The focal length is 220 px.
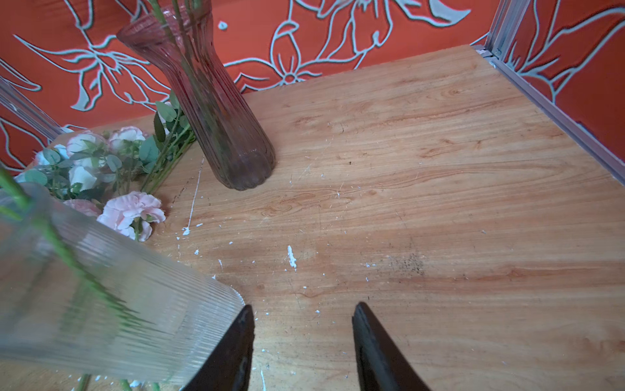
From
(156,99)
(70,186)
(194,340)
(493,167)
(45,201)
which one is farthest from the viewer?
(156,99)

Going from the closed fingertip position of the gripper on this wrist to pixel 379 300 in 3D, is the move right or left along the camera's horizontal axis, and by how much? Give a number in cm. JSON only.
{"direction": "right", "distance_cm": 7.7}

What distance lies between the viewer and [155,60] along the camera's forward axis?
8.64 inches

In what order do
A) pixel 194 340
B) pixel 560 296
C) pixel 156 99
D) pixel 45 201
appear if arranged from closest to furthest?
pixel 45 201 → pixel 194 340 → pixel 560 296 → pixel 156 99

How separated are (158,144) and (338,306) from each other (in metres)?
0.441

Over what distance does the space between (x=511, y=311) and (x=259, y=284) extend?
24.8 centimetres

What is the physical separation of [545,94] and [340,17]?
0.411 meters

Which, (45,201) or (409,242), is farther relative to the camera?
(409,242)

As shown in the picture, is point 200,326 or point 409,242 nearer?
point 200,326

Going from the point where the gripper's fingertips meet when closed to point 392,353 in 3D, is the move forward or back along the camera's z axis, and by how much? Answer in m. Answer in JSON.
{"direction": "back", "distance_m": 0.028}

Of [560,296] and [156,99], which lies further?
[156,99]

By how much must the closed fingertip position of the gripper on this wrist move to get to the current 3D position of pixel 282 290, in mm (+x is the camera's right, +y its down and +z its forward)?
(-25, 59, 157)

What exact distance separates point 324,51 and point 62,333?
0.565 metres

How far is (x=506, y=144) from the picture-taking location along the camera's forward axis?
0.302 metres

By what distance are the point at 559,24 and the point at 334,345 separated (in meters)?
0.581

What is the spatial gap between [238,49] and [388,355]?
0.593 metres

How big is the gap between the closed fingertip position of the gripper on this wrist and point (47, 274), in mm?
115

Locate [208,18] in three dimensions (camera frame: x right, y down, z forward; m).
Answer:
(-0.098, -0.162, 0.222)

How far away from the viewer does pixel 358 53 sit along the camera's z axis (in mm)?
509

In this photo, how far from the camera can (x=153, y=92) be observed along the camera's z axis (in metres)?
0.586

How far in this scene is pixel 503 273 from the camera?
8.46 inches

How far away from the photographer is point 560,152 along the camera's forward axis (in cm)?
27.7

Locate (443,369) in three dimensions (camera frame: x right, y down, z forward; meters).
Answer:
(0.117, 0.143, 0.185)

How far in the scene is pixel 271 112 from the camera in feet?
1.562

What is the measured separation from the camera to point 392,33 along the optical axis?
1.567 feet

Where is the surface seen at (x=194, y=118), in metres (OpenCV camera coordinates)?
(-0.140, -0.084, 0.278)

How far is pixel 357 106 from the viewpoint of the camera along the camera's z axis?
1.398 ft
